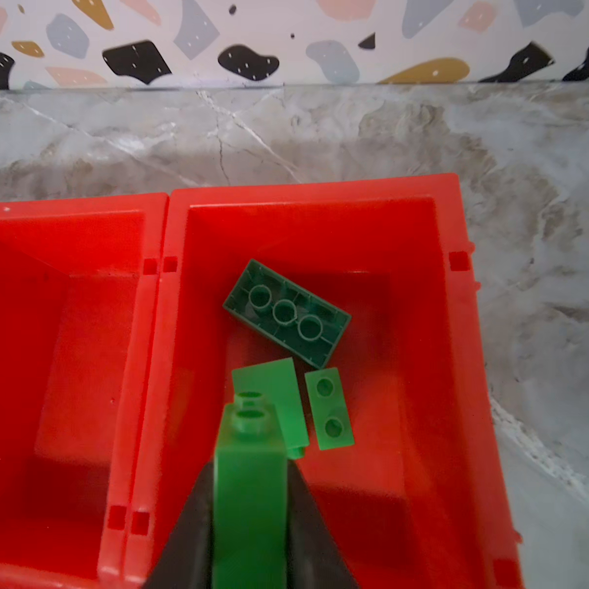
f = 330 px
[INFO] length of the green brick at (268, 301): 6 centimeters
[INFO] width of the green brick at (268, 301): 3 centimeters
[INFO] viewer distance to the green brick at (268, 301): 18 centimeters
